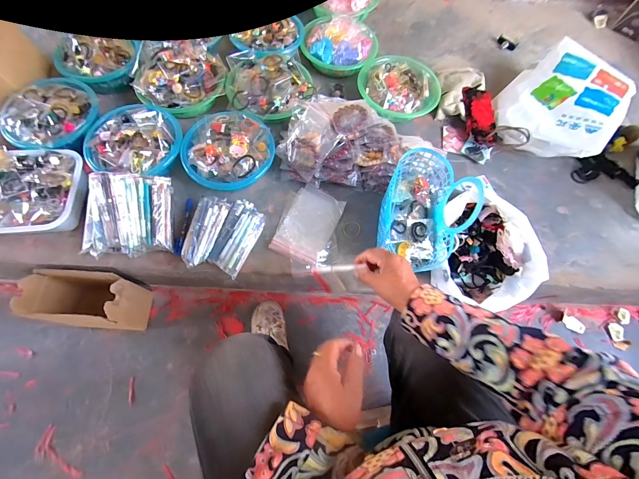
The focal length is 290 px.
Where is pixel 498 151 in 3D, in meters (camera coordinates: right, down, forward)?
(0.536, -0.264, 0.877)

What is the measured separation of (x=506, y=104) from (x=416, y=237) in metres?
0.60

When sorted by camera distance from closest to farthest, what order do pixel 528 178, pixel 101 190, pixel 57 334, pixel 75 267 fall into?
pixel 101 190 < pixel 75 267 < pixel 57 334 < pixel 528 178

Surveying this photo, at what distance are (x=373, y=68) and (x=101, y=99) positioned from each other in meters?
0.79

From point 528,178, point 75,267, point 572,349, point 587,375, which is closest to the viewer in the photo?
point 587,375

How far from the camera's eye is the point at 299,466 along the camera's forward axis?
0.944 ft

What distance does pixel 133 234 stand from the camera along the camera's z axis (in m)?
0.62

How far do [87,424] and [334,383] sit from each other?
75.1 centimetres

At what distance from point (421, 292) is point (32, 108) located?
0.99 metres

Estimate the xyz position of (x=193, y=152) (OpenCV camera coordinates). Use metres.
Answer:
(-0.307, -0.211, 0.712)

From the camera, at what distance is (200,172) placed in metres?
0.70

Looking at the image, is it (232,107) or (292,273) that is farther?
(232,107)

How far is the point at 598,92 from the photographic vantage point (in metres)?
0.81

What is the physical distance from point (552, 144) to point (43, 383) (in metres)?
1.50

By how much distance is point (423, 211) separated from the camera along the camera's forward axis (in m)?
0.69

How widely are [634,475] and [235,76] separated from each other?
38.68 inches

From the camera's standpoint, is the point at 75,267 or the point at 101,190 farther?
the point at 75,267

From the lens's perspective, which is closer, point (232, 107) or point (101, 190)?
point (101, 190)

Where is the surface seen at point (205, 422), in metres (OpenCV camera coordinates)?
(-0.127, 0.203, 0.323)

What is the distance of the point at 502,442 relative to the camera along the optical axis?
8.59 inches

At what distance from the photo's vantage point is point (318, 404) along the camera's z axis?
0.33 metres

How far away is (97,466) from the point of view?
2.230ft

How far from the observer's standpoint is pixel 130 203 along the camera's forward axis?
62.0 cm
